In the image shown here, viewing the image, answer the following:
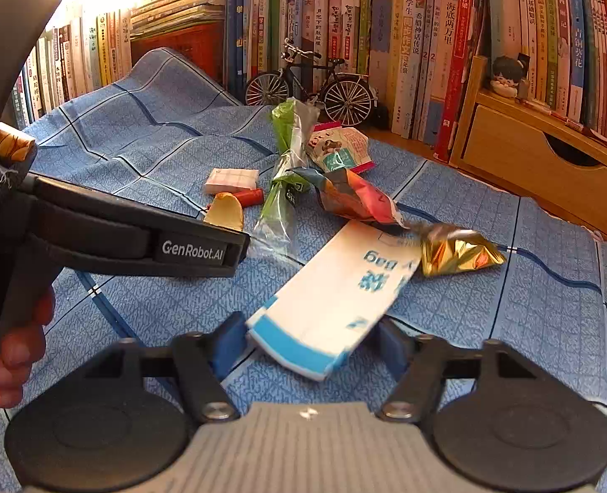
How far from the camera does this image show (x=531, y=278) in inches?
7.11

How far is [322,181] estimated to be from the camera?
20.6 cm

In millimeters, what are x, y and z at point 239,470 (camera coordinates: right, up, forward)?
(-11, -37, 41)

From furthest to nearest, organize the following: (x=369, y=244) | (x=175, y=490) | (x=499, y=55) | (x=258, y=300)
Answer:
1. (x=499, y=55)
2. (x=369, y=244)
3. (x=258, y=300)
4. (x=175, y=490)

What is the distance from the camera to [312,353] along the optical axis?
5.73 inches

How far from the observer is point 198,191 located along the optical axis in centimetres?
25.5

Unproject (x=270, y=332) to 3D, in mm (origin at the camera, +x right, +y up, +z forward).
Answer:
(-17, -44, 153)

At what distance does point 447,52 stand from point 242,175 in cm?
26.7

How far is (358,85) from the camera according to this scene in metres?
0.356

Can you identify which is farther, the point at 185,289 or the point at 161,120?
the point at 161,120

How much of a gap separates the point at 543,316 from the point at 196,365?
0.207 metres

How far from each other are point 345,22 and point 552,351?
401 mm

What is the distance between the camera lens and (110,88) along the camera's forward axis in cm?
36.4

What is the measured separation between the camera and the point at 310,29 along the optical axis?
34.5 cm

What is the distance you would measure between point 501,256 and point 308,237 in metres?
0.140

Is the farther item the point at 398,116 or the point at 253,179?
the point at 398,116

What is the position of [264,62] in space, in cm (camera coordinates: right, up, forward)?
(-5.8, 26.7, 39.7)

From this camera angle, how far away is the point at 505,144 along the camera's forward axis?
26.3 cm

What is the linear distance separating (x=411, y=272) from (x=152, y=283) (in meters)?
0.161

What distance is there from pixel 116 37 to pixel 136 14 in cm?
7.5

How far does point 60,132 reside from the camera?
12.27 inches

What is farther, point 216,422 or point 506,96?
point 506,96

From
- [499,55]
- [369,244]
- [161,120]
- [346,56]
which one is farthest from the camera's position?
[161,120]
